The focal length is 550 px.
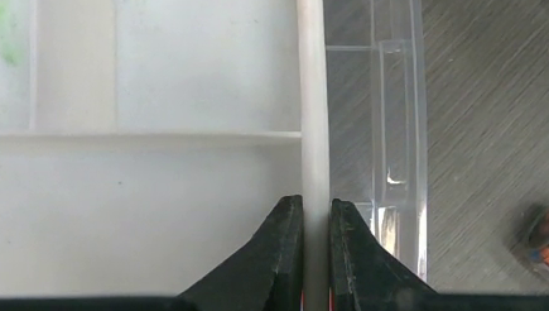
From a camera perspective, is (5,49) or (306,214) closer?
(306,214)

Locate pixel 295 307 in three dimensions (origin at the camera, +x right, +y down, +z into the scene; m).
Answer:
(0.004, 0.030, 0.108)

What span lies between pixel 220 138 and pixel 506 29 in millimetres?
263

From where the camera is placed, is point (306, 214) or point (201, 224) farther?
point (201, 224)

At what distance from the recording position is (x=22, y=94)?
0.631 ft

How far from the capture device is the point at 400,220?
0.34m

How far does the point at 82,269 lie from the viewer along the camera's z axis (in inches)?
6.71

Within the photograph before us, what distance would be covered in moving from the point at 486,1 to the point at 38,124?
297mm

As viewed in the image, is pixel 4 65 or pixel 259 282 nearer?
pixel 259 282

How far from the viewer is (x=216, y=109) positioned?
18.2 cm

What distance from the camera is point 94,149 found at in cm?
16.9

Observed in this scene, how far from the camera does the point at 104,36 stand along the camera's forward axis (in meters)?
0.18

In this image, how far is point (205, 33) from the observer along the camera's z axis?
0.18 metres

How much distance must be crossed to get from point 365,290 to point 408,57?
0.901ft

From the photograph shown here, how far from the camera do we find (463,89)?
35.0 centimetres

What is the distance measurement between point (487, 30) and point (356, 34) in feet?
0.30

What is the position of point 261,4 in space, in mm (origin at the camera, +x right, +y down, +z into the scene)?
(-4, -51, 183)

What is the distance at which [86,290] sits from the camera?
6.72 inches

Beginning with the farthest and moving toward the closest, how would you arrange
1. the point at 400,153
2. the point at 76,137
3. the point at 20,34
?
the point at 400,153 > the point at 20,34 > the point at 76,137

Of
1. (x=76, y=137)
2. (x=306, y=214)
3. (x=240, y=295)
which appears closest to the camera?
(x=240, y=295)

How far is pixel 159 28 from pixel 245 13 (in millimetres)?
30

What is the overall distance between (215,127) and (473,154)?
8.82 inches

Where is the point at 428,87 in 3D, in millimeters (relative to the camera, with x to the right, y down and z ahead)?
(102, -45, 352)
